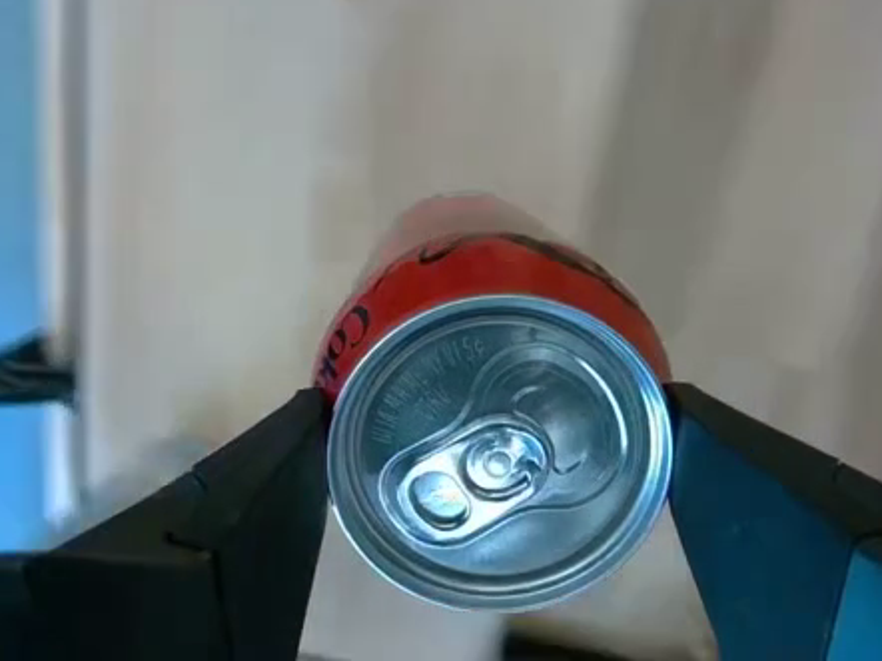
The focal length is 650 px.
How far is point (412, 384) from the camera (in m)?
0.095
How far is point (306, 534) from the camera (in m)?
0.090
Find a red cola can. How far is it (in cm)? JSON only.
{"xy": [495, 370], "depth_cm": 9.4}
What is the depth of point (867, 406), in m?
0.284
